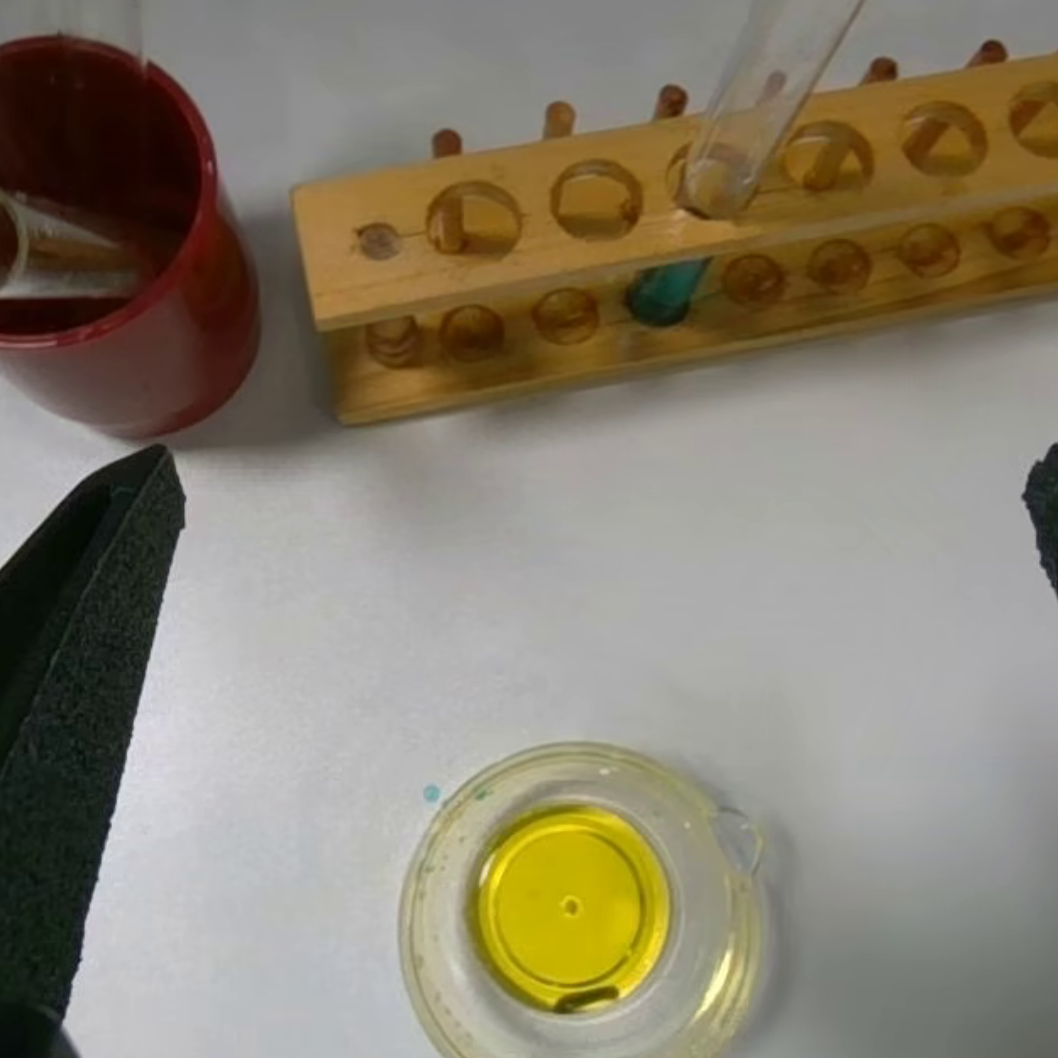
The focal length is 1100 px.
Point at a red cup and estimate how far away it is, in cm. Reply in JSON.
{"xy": [153, 344], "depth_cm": 26.7}
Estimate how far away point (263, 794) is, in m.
0.313
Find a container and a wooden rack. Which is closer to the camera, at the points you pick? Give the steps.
Container: at (581, 918), depth: about 30.6 cm
Wooden rack: at (938, 202), depth: about 26.5 cm
Depths: 26.5 < 30.6
Closer to the camera: wooden rack
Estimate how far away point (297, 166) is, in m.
0.356
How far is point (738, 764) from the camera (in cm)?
31.9
